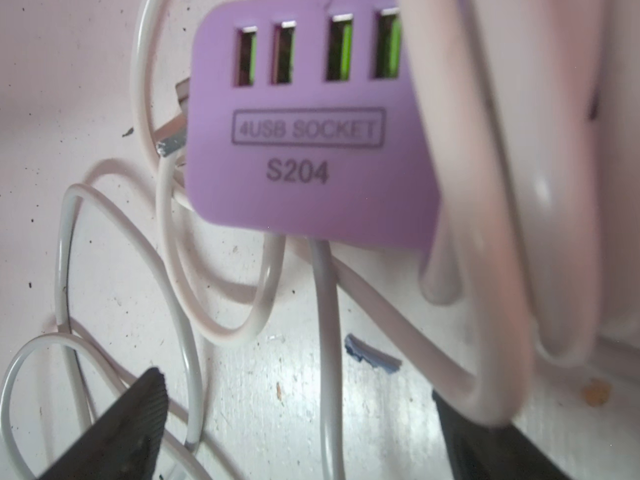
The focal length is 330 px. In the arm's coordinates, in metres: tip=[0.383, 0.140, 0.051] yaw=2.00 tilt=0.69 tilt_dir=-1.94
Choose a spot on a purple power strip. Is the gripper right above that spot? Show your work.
Purple power strip: pixel (309, 159)
Going straight down, the gripper lands at: (352, 336)
Offset right in the image ≈ 0.013 m (as if seen from straight overhead; perspective puts the point's pixel left of the landing spot)
Offset up in the image ≈ 0.058 m
Image right, in the arm's axes = (cos(yaw), sin(yaw)) = (cos(2.00), sin(2.00)) = (-0.416, 0.909)
Image up, in the arm's axes = (-sin(yaw), cos(yaw)) = (-0.909, -0.416)
Move = offset right * image right + offset up * image up = 0.013 * (-0.416, 0.909) + 0.058 * (-0.909, -0.416) = (-0.058, -0.012) m
Goal = tip + move = (0.383, 0.140) + (-0.058, -0.012) = (0.325, 0.128) m
Distance to move = sqrt((-0.058)^2 + (-0.012)^2) = 0.059 m
Lined up (within 0.02 m)? 0.059 >= 0.02, so no
